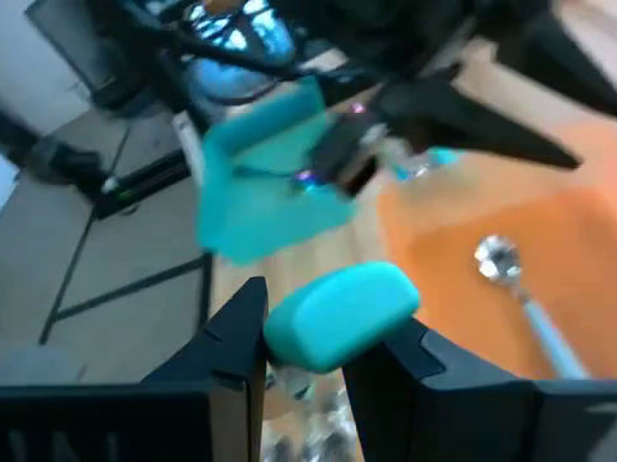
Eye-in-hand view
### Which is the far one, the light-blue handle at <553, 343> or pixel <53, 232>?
pixel <53, 232>

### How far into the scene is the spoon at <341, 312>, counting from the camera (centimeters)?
7.1 cm

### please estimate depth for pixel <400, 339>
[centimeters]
7.5 cm

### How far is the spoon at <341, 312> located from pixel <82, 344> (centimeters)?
199.0 cm

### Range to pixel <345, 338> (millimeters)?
69 mm

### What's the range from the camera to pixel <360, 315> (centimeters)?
7.1 cm

